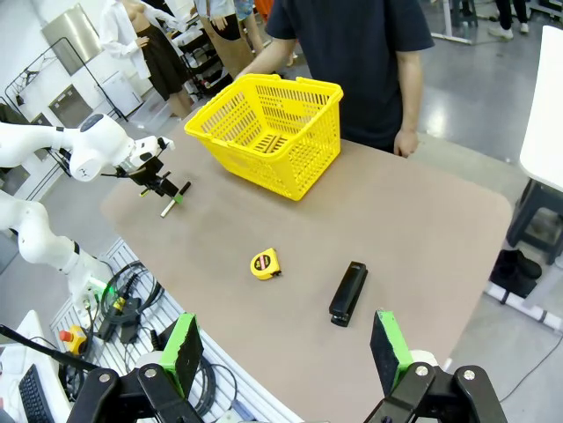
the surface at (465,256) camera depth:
0.5 m
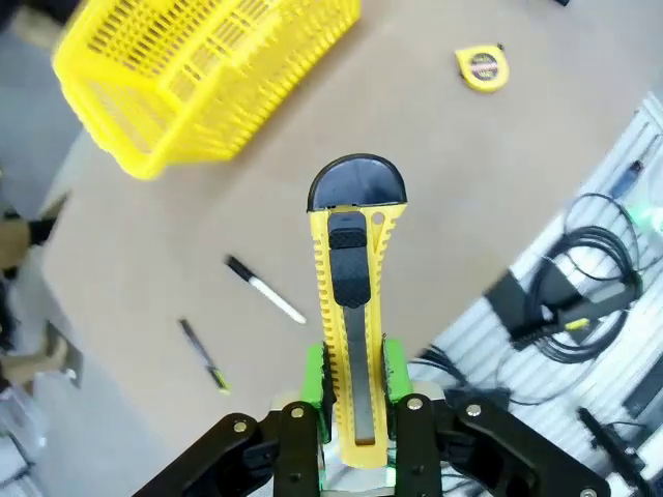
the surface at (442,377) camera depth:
0.6 m
